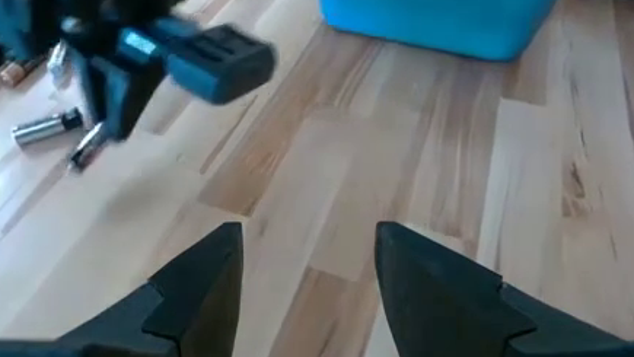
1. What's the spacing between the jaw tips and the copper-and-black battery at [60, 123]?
My estimate: 29.3 centimetres.
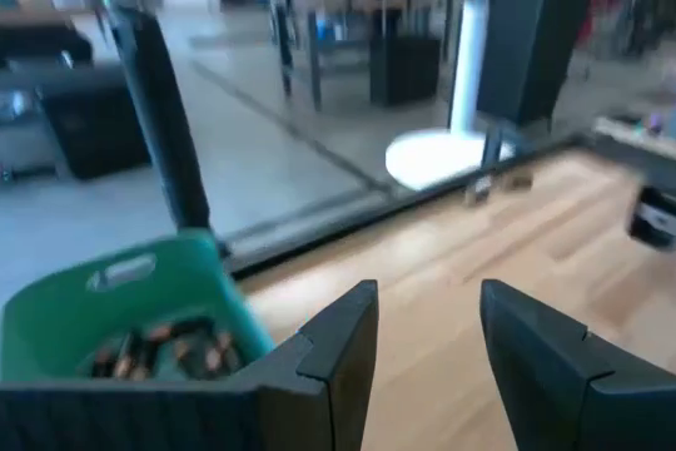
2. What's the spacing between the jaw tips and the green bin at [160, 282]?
My estimate: 32.8 centimetres.
